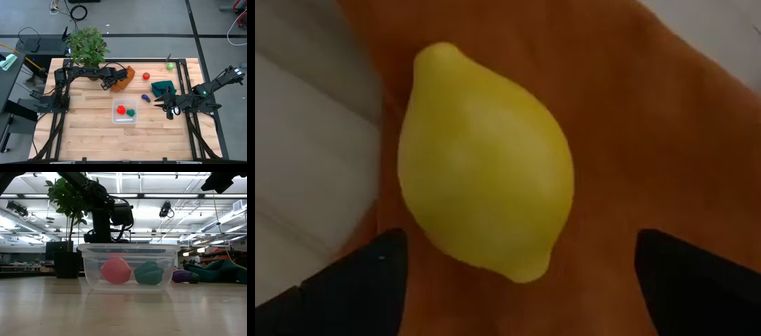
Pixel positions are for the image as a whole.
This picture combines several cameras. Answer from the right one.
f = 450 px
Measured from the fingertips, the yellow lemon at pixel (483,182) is 2 centimetres away.
